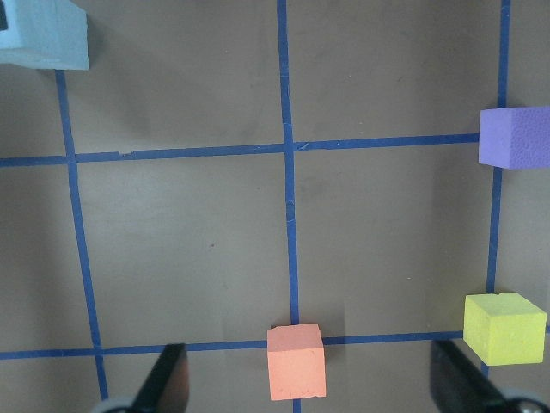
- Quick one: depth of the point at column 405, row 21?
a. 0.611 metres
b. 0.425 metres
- b
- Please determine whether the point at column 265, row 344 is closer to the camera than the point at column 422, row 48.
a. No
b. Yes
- a
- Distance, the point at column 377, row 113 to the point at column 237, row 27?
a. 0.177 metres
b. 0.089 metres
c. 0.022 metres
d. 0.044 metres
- a
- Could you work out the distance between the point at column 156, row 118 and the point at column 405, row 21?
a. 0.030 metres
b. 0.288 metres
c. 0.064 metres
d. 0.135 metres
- b
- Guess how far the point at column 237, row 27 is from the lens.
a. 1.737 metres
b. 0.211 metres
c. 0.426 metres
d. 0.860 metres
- c
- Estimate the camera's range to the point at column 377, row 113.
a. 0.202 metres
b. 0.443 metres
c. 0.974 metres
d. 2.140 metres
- b
